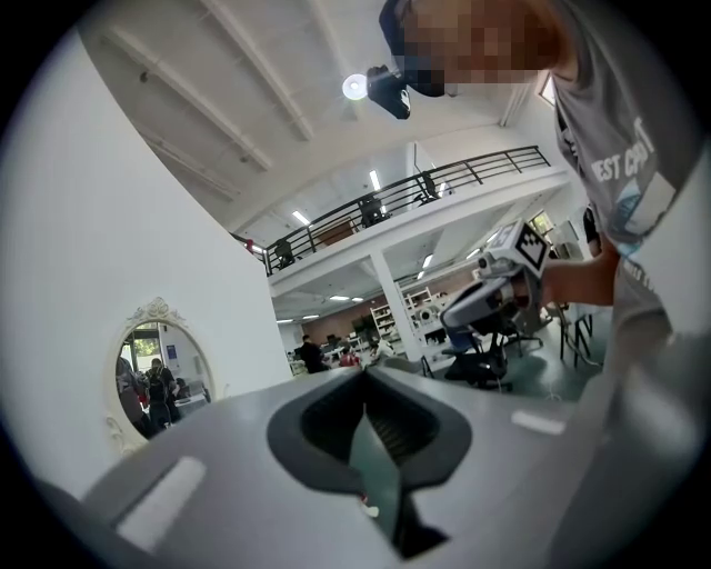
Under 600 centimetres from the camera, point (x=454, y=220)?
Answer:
Yes
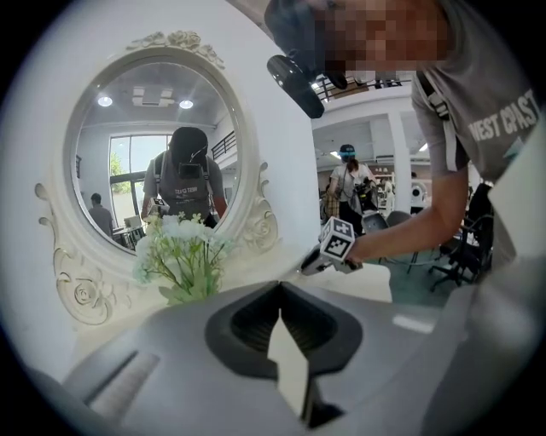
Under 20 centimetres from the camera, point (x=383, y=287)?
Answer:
No
